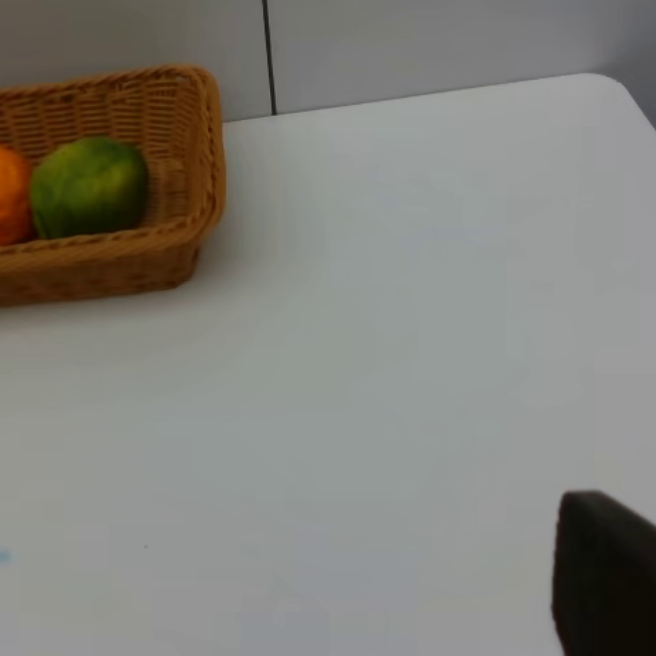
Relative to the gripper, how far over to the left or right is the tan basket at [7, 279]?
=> left 14.4 centimetres
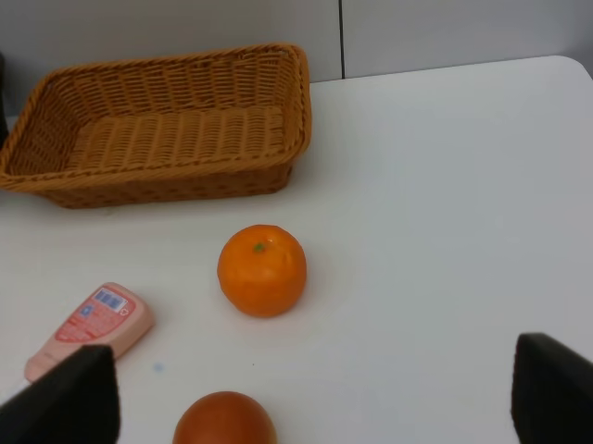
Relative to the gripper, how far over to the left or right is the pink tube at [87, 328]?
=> left 15.9 centimetres
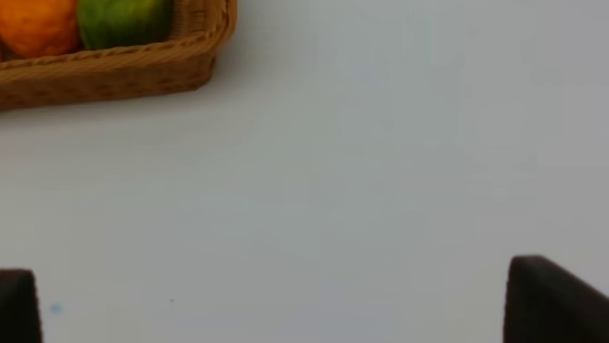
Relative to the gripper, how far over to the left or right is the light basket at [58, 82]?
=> left 14.4 centimetres
